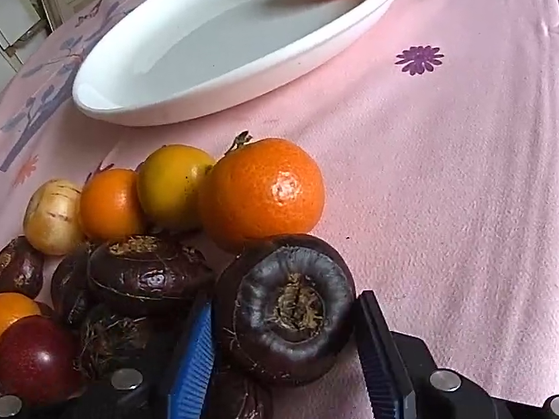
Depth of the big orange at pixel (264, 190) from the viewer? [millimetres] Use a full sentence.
The z-distance from the camera to the big orange at pixel (264, 190) is 131 millimetres.
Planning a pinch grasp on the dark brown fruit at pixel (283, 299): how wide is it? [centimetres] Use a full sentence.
Measured across, the dark brown fruit at pixel (283, 299) comes to 3.8 centimetres.
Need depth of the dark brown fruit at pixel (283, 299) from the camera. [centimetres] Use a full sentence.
In this image, the depth of the dark brown fruit at pixel (283, 299) is roughly 11.1 centimetres.
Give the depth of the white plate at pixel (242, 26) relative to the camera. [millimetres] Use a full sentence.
The distance between the lens and the white plate at pixel (242, 26) is 290 millimetres.
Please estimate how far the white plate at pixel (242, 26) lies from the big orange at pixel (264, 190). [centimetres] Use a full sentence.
The segment joining the white plate at pixel (242, 26) and the big orange at pixel (264, 190) has a length of 20.5 centimetres.
